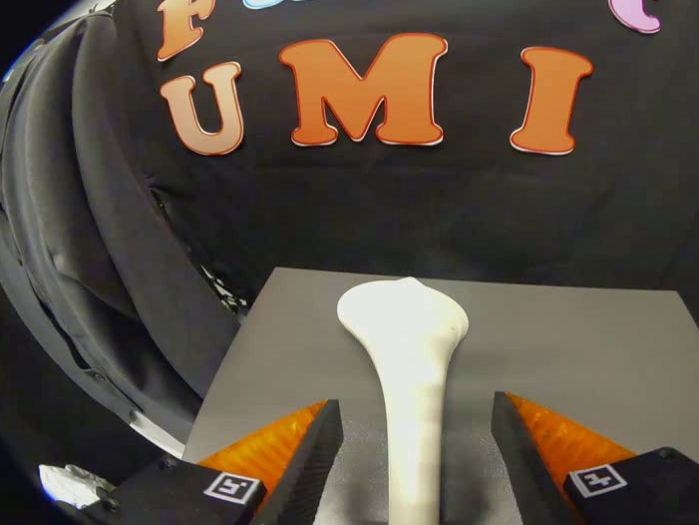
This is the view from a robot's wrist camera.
distance from the surface at x=616, y=356 to the surface at x=399, y=283 is roughly 255 millimeters
Between the surface at x=616, y=356 and the surface at x=306, y=186, the greater distance from the camera belongs to the surface at x=306, y=186.
Of the surface at x=523, y=373 and the surface at x=211, y=116, nearest the camera position is the surface at x=523, y=373.
When the surface at x=298, y=41 and the surface at x=399, y=283 are compared by camera distance, the farther is the surface at x=298, y=41.
Straight-line distance, the surface at x=664, y=120 to the surface at x=306, y=186: 1036 millimeters.
